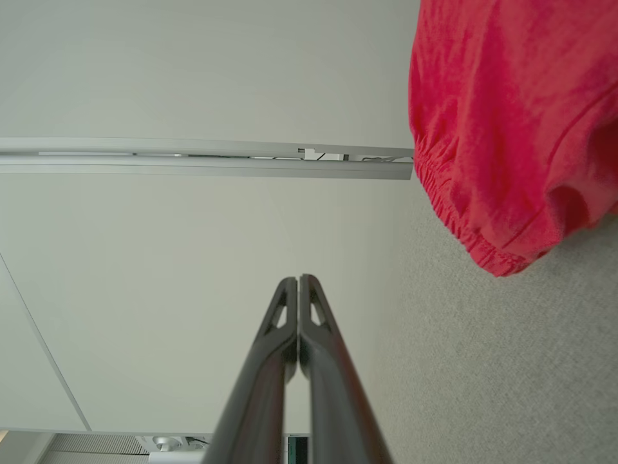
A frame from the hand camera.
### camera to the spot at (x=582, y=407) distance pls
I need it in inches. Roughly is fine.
6 inches from the camera.

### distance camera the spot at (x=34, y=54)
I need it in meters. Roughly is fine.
The depth is 0.53 meters.

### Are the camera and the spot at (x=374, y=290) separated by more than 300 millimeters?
Yes

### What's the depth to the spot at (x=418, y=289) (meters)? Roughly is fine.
The spot at (x=418, y=289) sits about 0.34 meters away.

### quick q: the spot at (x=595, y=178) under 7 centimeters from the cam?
No

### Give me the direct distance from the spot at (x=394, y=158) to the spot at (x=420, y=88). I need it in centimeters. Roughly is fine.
About 47 centimeters, straight-line.

